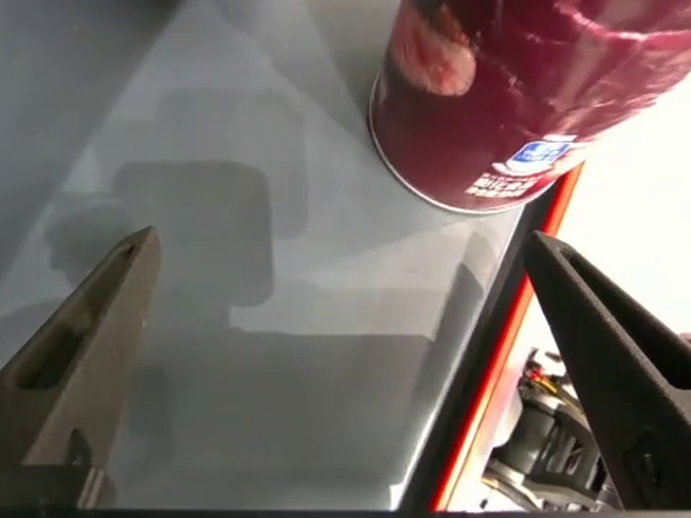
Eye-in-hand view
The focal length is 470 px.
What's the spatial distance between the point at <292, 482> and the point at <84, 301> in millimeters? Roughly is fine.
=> Approximately 76mm.
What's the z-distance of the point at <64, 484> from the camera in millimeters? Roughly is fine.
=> Approximately 60mm.
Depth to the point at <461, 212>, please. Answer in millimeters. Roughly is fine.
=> Approximately 153mm.
